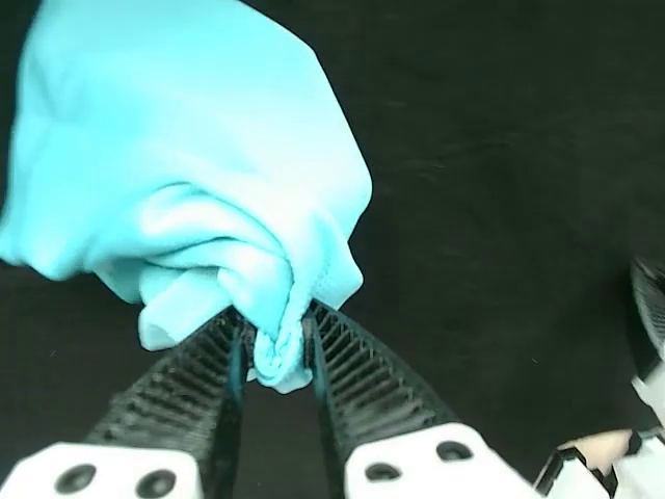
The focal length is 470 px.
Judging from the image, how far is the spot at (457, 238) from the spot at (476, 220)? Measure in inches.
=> I get 0.5 in.
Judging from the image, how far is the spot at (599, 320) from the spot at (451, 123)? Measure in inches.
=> I get 5.3 in.
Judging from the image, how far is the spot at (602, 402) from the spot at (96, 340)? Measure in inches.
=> I get 11.2 in.
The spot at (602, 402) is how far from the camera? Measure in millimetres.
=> Maybe 268 mm.
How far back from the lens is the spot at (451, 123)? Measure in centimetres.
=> 23.7 cm.
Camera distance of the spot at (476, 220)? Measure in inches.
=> Estimated at 9.7 in.
